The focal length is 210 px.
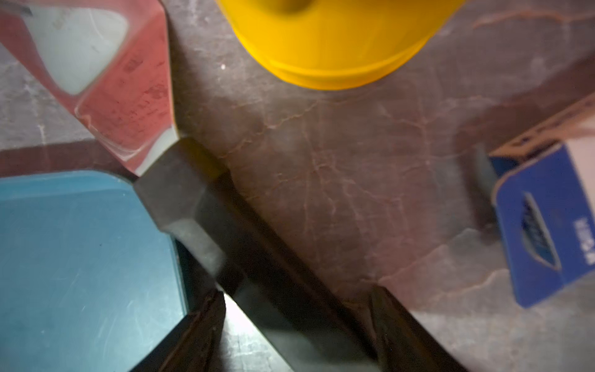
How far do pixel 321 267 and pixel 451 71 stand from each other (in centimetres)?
9.2

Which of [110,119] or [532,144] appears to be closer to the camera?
[532,144]

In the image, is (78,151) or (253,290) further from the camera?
(78,151)

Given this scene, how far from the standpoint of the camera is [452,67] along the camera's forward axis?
8.1 centimetres

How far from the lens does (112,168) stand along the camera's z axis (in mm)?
99

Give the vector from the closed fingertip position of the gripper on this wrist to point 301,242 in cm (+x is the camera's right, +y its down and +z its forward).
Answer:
(0.3, -2.5, 0.1)

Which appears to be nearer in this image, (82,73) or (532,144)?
(532,144)

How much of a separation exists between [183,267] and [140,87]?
7.8cm

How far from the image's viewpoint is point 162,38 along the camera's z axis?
0.089 m

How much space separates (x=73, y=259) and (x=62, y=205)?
0.085 ft

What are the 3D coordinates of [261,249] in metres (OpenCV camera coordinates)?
(-0.012, 0.023, 0.078)

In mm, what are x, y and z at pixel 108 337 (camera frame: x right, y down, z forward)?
(-97, 76, 109)

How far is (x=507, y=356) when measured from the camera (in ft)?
0.311

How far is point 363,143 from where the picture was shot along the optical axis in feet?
0.289

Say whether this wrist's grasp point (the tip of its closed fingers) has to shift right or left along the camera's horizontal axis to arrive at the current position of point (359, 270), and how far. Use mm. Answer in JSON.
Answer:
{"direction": "right", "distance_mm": 30}

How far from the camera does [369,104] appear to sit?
86 millimetres

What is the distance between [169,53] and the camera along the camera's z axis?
0.294ft

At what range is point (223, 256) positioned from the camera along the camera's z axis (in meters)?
0.078

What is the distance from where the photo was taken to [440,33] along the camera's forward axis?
80 millimetres

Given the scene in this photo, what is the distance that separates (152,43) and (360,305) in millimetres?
143

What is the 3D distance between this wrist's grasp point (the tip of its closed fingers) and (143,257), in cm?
7.6

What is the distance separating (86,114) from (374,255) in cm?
14.5

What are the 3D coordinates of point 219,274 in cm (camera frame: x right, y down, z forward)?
(-2.9, 3.3, 8.0)

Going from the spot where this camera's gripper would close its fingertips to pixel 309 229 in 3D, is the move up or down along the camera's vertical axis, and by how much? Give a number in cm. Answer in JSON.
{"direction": "up", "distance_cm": 3.1}
